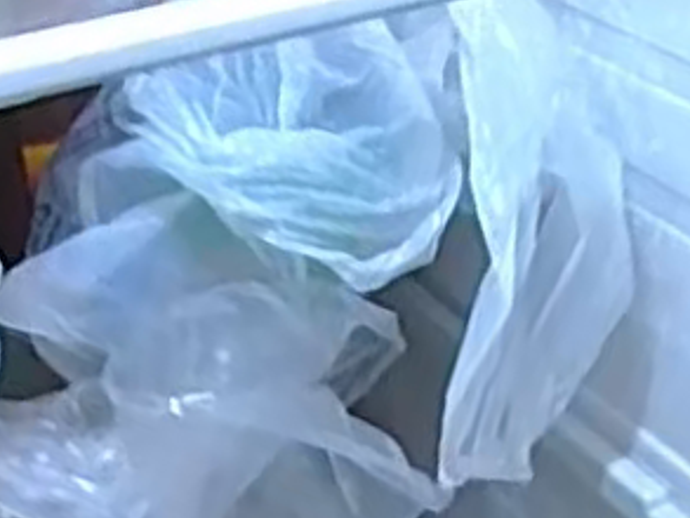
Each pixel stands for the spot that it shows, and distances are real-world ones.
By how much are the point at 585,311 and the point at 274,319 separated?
0.326 ft

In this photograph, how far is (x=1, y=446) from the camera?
448 mm

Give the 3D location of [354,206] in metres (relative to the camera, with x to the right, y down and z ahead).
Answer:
(0.003, -0.017, 0.469)

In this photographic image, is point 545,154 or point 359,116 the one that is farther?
point 359,116

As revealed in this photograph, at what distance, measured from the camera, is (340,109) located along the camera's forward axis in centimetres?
48.2

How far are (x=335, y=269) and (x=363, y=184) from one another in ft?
0.094

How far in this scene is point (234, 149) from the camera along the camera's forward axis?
0.441 m

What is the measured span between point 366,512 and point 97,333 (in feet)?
0.344

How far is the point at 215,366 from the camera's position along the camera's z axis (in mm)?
445

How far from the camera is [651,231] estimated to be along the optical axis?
487 mm

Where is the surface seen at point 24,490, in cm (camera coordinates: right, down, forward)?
(-9.5, 6.9, 43.9)

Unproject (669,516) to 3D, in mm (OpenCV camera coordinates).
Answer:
(109, 87, 506)

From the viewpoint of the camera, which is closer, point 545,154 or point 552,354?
point 545,154

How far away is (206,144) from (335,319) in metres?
0.069

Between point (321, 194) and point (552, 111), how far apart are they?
0.076m

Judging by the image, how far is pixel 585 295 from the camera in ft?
1.536

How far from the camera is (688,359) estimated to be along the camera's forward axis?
1.613 feet

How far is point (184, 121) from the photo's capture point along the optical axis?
0.450 metres

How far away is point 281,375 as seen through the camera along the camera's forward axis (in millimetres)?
448

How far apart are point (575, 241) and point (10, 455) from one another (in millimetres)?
184

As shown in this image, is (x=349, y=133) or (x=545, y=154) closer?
(x=545, y=154)
